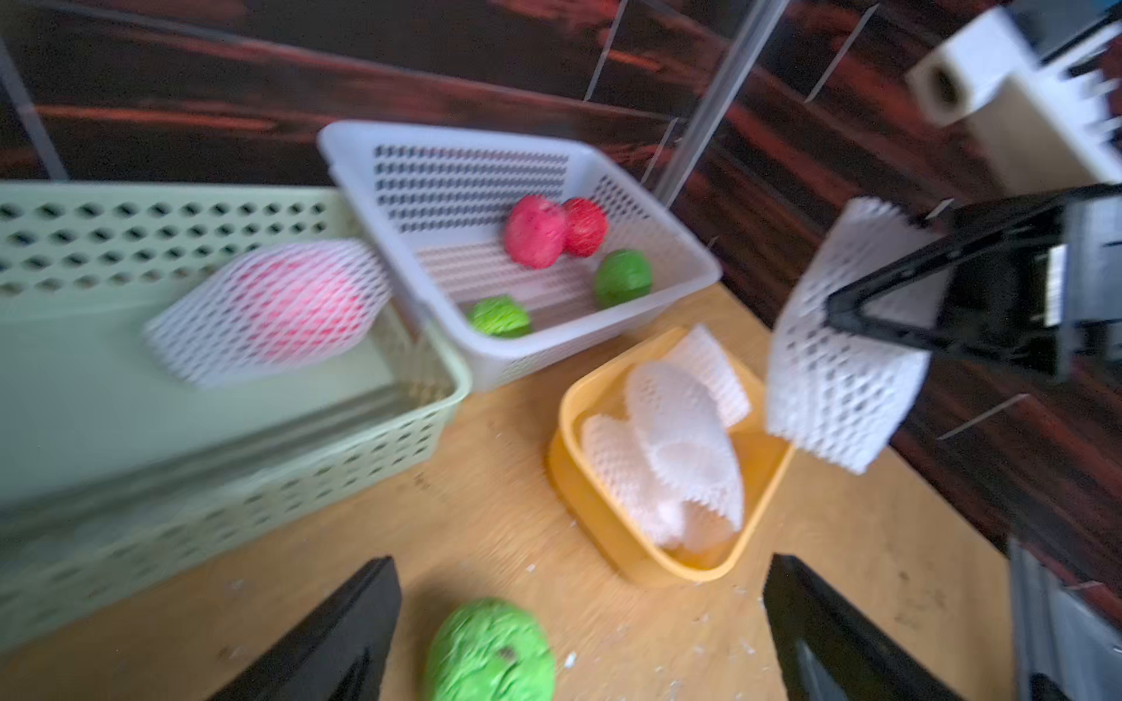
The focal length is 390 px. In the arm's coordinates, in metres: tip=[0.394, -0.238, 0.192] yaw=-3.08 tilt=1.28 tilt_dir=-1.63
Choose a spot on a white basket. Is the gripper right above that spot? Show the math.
White basket: pixel (434, 183)
Where the gripper would land: (467, 671)
Offset right in the picture ≈ -0.109 m
Offset up in the picture ≈ 0.370 m
Picture right, in the arm's axes = (cos(yaw), sin(yaw)) = (cos(-3.08), sin(-3.08)) = (-0.998, -0.062)
Picture up, in the arm's axes = (-sin(yaw), cos(yaw)) = (0.062, -0.998)
Move = offset right × picture right + offset up × picture up = -0.109 × (-0.998, -0.062) + 0.370 × (0.062, -0.998) = (0.132, -0.363) m
New position = tip + move = (0.394, -0.238) + (0.132, -0.363) = (0.526, -0.601) m
Length of the move = √(0.132² + (-0.363)²) = 0.386 m
Lined up (within 0.02 m)? 0.386 ≥ 0.02, so no
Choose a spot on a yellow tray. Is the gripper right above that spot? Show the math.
Yellow tray: pixel (652, 565)
Where the gripper would land: (467, 671)
Offset right in the picture ≈ 0.111 m
Offset up in the picture ≈ 0.059 m
Picture right, in the arm's axes = (cos(yaw), sin(yaw)) = (cos(-3.08), sin(-3.08)) = (-0.998, -0.062)
Picture up, in the arm's axes = (-sin(yaw), cos(yaw)) = (0.062, -0.998)
Move = offset right × picture right + offset up × picture up = 0.111 × (-0.998, -0.062) + 0.059 × (0.062, -0.998) = (-0.107, -0.066) m
New position = tip + move = (0.394, -0.238) + (-0.107, -0.066) = (0.287, -0.304) m
Length of the move = √((-0.107)² + (-0.066)²) = 0.126 m
Lined up (within 0.02 m)? 0.126 ≥ 0.02, so no
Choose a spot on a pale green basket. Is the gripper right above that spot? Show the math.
Pale green basket: pixel (149, 471)
Where the gripper would land: (467, 671)
Offset right in the picture ≈ -0.186 m
Offset up in the picture ≈ 0.082 m
Picture right, in the arm's axes = (cos(yaw), sin(yaw)) = (cos(-3.08), sin(-3.08)) = (-0.998, -0.062)
Picture up, in the arm's axes = (-sin(yaw), cos(yaw)) = (0.062, -0.998)
Move = offset right × picture right + offset up × picture up = -0.186 × (-0.998, -0.062) + 0.082 × (0.062, -0.998) = (0.191, -0.070) m
New position = tip + move = (0.394, -0.238) + (0.191, -0.070) = (0.585, -0.308) m
Length of the move = √(0.191² + (-0.070)²) = 0.203 m
Lined up (within 0.02 m)? 0.203 ≥ 0.02, so no
